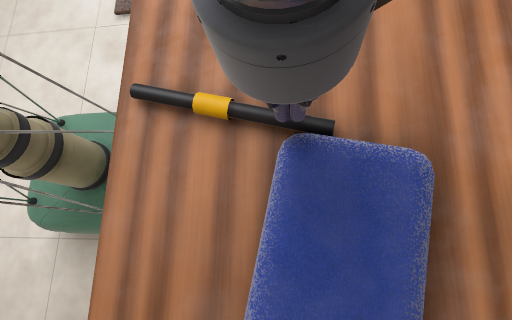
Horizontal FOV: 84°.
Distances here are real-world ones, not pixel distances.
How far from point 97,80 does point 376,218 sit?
1439mm

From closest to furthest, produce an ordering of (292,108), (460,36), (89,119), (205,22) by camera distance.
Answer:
(205,22) → (292,108) → (460,36) → (89,119)

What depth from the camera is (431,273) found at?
254 mm

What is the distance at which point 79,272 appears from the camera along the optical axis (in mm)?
1120

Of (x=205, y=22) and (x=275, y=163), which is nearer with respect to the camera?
(x=205, y=22)

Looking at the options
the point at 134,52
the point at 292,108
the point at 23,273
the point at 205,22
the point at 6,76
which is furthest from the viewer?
the point at 6,76

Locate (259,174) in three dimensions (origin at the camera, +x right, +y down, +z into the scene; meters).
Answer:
(0.004, 0.015, 0.298)

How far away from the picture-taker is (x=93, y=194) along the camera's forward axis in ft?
3.19

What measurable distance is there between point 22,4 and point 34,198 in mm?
1191

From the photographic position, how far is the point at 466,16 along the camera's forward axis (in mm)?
307

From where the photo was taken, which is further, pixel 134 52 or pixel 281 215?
pixel 134 52

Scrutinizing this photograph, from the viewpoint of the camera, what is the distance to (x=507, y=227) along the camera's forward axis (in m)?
0.25

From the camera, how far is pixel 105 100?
1.30 metres

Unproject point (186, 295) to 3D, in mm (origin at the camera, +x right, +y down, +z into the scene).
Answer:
(-68, 132, 280)

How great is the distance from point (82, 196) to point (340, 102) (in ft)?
3.20

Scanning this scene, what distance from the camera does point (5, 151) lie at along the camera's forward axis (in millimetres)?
663

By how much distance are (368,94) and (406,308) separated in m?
0.20

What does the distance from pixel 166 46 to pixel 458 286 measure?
394 millimetres

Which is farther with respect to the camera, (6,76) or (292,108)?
(6,76)

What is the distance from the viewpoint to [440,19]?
31.0 centimetres

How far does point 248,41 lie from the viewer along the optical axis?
0.365ft

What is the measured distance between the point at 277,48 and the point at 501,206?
10.75 inches

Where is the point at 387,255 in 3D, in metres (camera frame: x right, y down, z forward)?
(0.104, 0.075, 0.226)
